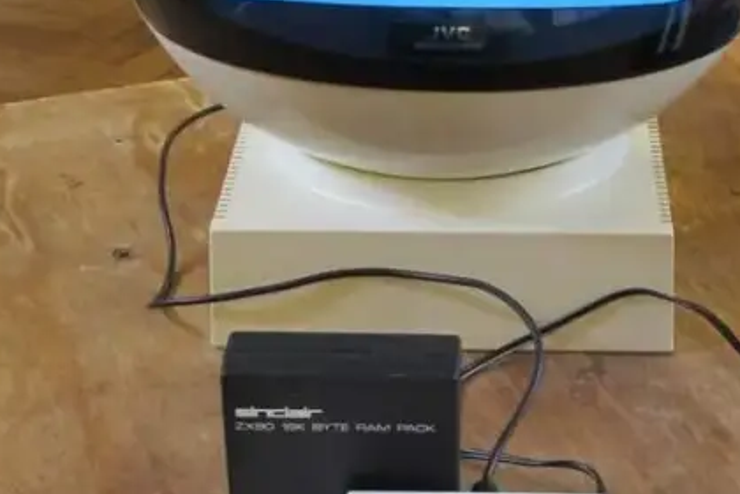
- the white monitor stand @ x=448, y=235 overall length: 17 centimeters.
- camera range to the white monitor stand @ x=448, y=235: 97 centimeters.
